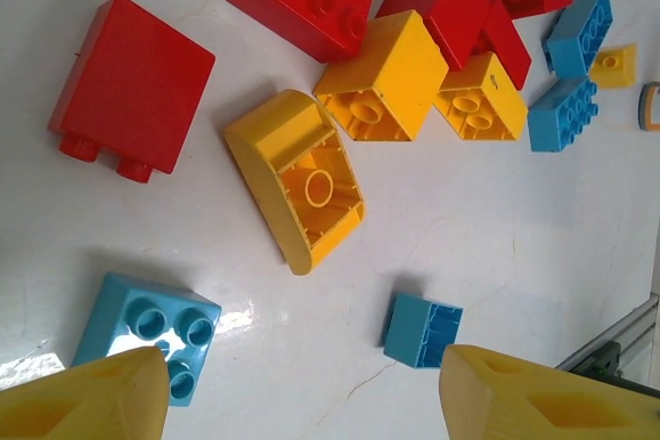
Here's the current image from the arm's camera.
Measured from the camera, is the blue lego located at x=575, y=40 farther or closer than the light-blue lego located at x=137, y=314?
farther
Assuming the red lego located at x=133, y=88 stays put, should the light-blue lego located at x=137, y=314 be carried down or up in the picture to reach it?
up
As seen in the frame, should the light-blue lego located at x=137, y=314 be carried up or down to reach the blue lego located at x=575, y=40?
up
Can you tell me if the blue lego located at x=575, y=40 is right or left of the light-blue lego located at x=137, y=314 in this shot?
right
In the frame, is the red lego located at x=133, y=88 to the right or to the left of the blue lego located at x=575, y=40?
left
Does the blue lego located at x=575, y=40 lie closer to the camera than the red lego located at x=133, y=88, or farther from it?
farther
